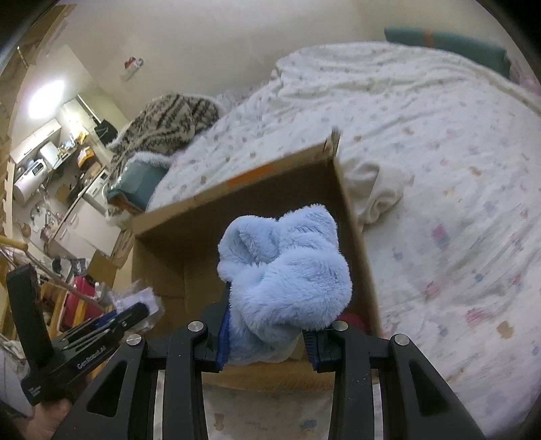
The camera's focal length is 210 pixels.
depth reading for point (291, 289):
3 inches
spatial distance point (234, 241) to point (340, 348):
3 inches
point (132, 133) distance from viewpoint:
37 inches
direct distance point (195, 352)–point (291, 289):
2 inches
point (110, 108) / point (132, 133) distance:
101 inches
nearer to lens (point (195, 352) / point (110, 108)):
point (195, 352)
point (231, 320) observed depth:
3 inches
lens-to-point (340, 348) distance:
3 inches
